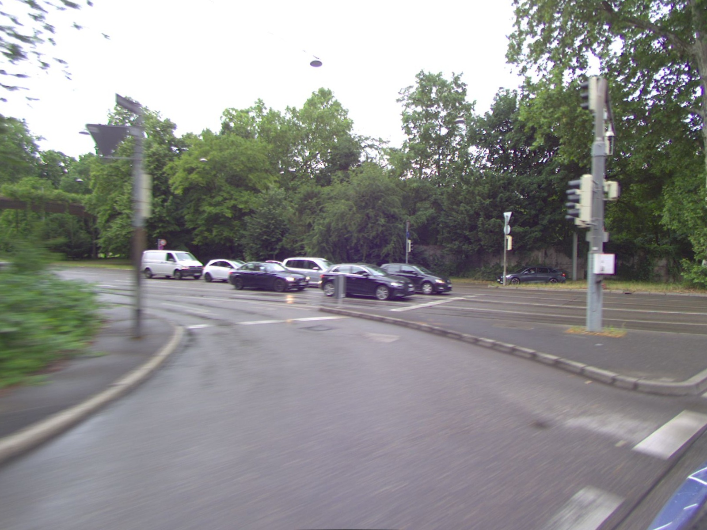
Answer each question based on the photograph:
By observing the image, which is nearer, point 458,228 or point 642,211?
point 458,228

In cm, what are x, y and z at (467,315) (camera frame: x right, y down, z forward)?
(317, 135, 1227)

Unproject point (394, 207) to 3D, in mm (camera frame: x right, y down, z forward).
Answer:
(3226, -4384, 34611)

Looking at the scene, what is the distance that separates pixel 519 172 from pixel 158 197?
120 ft

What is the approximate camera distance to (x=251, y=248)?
141 feet

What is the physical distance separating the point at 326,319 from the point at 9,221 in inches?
3153

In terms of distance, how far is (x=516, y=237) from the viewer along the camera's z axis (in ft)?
109

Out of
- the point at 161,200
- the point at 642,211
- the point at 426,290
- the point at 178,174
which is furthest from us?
the point at 161,200

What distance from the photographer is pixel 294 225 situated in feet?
127

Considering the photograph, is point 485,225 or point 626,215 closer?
point 485,225

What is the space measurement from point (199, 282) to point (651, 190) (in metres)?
34.0

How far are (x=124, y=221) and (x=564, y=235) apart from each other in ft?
149

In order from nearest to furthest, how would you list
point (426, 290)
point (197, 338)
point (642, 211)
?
point (197, 338)
point (426, 290)
point (642, 211)

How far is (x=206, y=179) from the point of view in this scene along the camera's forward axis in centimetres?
4412

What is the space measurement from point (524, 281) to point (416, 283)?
10.8 metres

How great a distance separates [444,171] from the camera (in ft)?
132

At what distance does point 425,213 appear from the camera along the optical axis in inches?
1452

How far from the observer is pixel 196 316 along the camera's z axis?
41.8 feet

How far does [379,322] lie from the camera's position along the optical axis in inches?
442

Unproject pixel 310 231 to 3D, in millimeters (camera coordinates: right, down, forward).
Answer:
(-3710, -2835, 37952)

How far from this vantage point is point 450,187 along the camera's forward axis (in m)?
38.7

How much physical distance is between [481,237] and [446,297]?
16.9 meters

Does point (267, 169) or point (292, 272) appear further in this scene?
point (267, 169)
